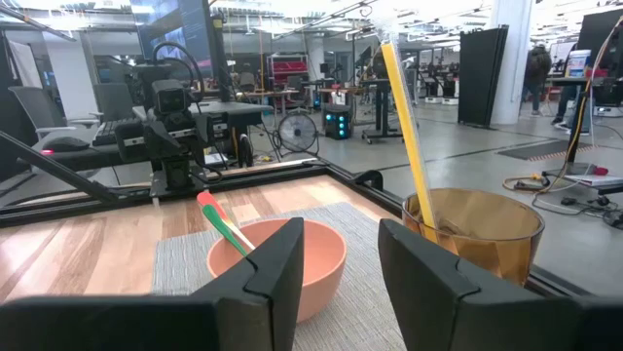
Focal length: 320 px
the surface at (x=377, y=282) z distance from camera (cm) = 38
distance camera to the surface at (x=531, y=223) (cm) = 21
distance the surface at (x=402, y=230) to the surface at (x=12, y=120) (cm) = 254
measured depth of the surface at (x=402, y=230) (cm) = 9
est. distance the surface at (x=377, y=282) to the surface at (x=58, y=234) (cm) = 51
viewer distance to the surface at (x=12, y=120) (cm) = 185
the surface at (x=584, y=253) range from camera (cm) = 191
lens-to-surface at (x=7, y=153) distance (cm) = 56
